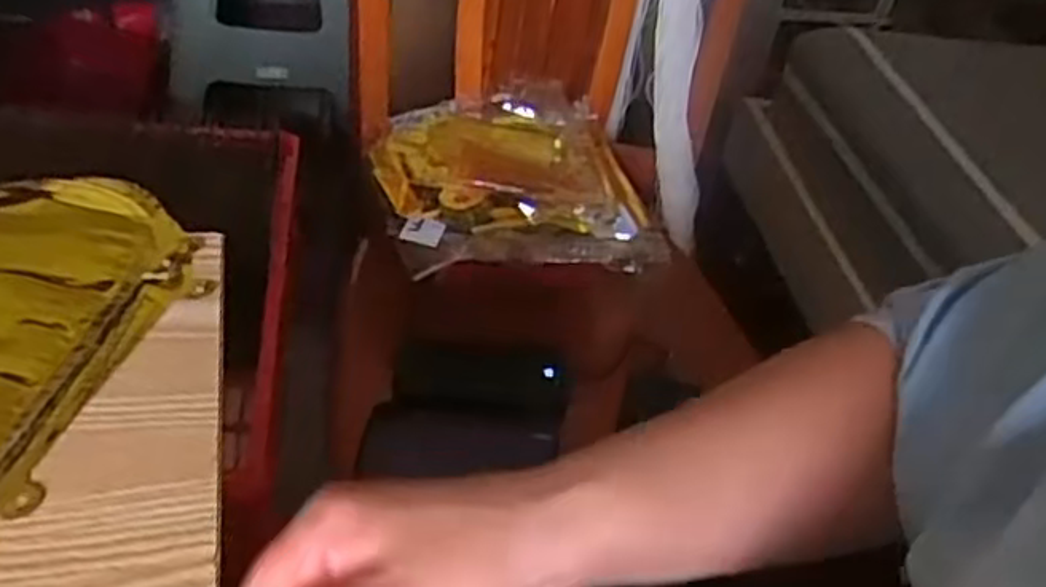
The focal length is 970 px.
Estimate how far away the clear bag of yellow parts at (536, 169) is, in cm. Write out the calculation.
Edges: (386, 229), (661, 229)
True size ≈ 27.8 cm
Apparent size = 661 - 386 = 275 px
Depth = focal length * true size / apparent size = 970 * 27.8 / 275 = 98.1 cm
